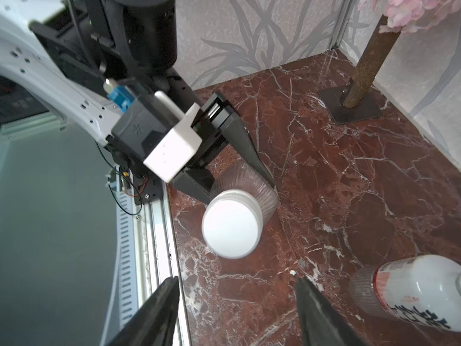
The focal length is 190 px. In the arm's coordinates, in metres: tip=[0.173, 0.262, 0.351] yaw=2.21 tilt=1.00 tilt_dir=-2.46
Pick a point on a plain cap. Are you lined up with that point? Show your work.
Plain cap: pixel (230, 227)
Where the gripper would land if lowered vertically: (247, 294)
Offset right in the image ≈ -0.005 m
Offset up in the image ≈ 0.031 m
Image right, in the arm's axes = (cos(yaw), sin(yaw)) = (cos(2.21), sin(2.21)) = (-0.597, 0.803)
Image up, in the arm's axes = (-sin(yaw), cos(yaw)) = (-0.803, -0.597)
Move = offset right * image right + offset up * image up = -0.005 * (-0.597, 0.803) + 0.031 * (-0.803, -0.597) = (-0.022, -0.023) m
New position = tip + move = (0.173, 0.262) + (-0.022, -0.023) = (0.151, 0.239) m
Distance to move = sqrt((-0.022)^2 + (-0.023)^2) = 0.032 m
Lined up (within 0.02 m)? 0.032 >= 0.02, so no
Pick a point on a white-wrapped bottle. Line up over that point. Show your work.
White-wrapped bottle: pixel (420, 293)
Where the gripper would land if lowered vertically: (247, 294)
Offset right in the image ≈ 0.200 m
Offset up in the image ≈ -0.001 m
Image right, in the arm's axes = (cos(yaw), sin(yaw)) = (cos(2.21), sin(2.21)) = (-0.597, 0.803)
Image up, in the arm's axes = (-sin(yaw), cos(yaw)) = (-0.803, -0.597)
Move = offset right * image right + offset up * image up = 0.200 * (-0.597, 0.803) + (-0.001) * (-0.803, -0.597) = (-0.119, 0.161) m
New position = tip + move = (0.173, 0.262) + (-0.119, 0.161) = (0.054, 0.423) m
Distance to move = sqrt((-0.119)^2 + 0.161^2) = 0.200 m
Already lined up (within 0.02 m)? 0.200 >= 0.02, so no
